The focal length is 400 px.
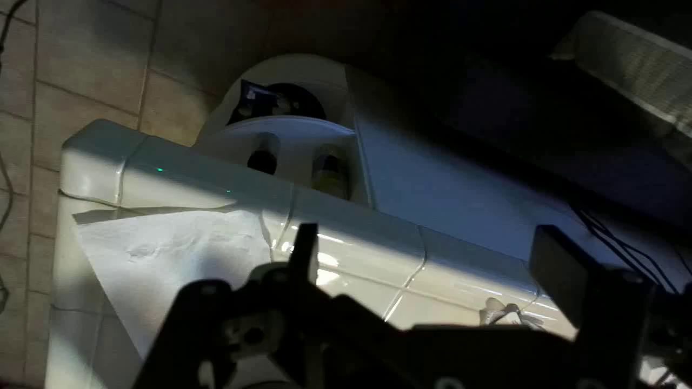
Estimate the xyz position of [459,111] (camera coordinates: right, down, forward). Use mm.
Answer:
(192, -146, 689)

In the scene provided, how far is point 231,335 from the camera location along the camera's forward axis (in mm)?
111

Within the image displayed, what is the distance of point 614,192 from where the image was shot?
2.454ft

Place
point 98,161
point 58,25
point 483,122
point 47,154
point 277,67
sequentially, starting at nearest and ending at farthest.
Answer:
point 98,161 < point 483,122 < point 277,67 < point 58,25 < point 47,154

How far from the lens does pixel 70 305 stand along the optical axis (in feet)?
1.416

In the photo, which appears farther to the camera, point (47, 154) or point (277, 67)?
point (47, 154)

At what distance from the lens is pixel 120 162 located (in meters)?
0.351

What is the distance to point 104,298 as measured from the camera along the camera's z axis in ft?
1.405

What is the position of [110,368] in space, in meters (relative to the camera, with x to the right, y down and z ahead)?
(-0.294, 0.213, 0.490)

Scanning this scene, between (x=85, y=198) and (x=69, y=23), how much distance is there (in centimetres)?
107.0

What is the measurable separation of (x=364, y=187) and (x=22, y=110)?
132.3 cm

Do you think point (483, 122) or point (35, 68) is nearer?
point (483, 122)

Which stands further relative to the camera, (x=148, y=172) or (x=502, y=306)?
(x=502, y=306)

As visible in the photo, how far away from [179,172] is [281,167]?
0.257 m

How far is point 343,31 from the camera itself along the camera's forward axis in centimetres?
117.4

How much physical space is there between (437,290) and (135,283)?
0.325 meters

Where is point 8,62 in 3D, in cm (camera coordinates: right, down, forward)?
(-101.1, -39.7, 118.1)

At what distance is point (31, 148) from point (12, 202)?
0.264m

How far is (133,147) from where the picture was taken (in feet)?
1.213

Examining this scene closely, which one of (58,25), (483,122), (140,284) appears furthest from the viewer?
(58,25)

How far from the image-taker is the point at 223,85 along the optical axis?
4.052 feet

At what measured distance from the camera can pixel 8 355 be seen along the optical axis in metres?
1.875

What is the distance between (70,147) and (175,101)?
3.281 feet
